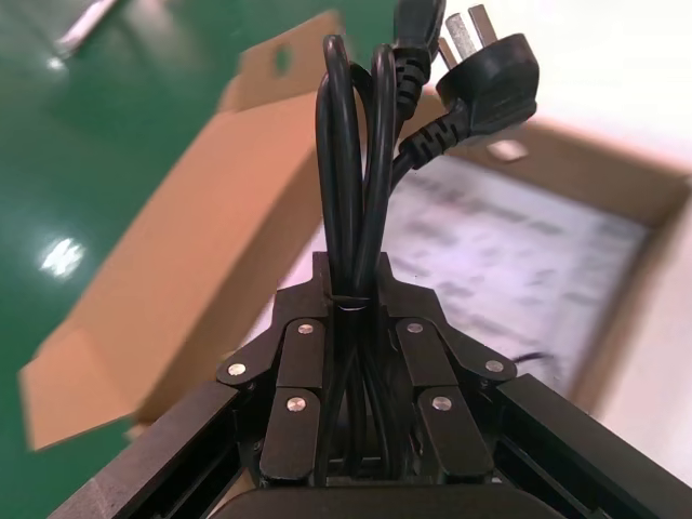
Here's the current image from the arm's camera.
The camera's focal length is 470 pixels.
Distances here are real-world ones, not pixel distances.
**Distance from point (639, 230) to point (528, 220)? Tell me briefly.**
Between point (528, 220) and point (639, 230), the distance is 6.5 cm.

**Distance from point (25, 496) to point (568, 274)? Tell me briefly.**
Between point (568, 274) and point (25, 496), the distance is 45.4 cm.

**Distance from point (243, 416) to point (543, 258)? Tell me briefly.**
Between point (543, 258) and point (243, 416), the distance is 24.4 cm.

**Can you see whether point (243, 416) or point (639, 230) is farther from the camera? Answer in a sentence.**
Between point (243, 416) and point (639, 230), the one lying at greater depth is point (639, 230).

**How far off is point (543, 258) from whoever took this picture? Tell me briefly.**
Looking through the camera, point (543, 258) is about 29.6 cm away.

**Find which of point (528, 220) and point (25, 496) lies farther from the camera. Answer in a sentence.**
Of the two, point (528, 220) and point (25, 496), the farther is point (25, 496).

